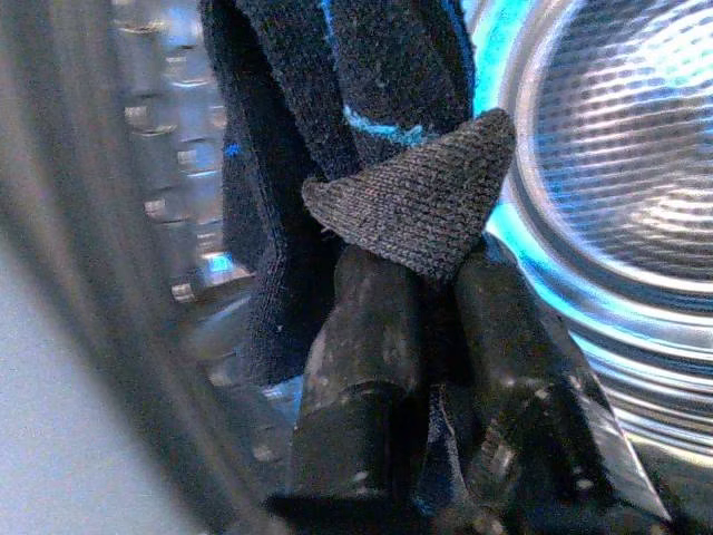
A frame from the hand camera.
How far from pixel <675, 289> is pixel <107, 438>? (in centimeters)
49.9cm

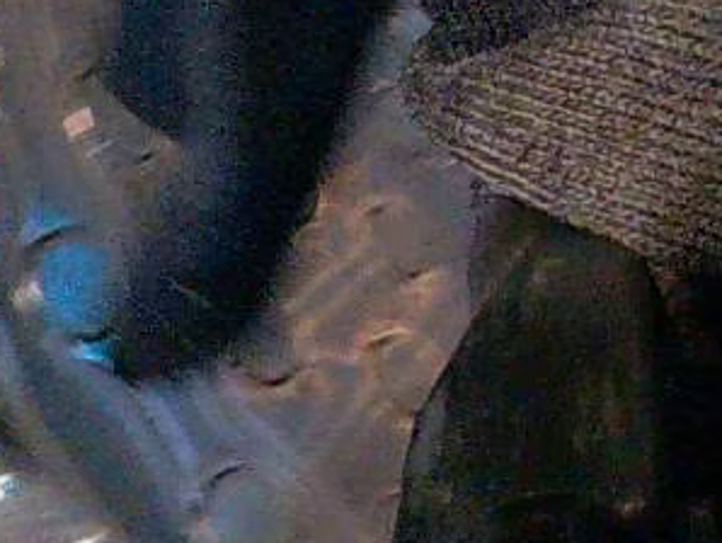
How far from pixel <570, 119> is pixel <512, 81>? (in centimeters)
0.6cm

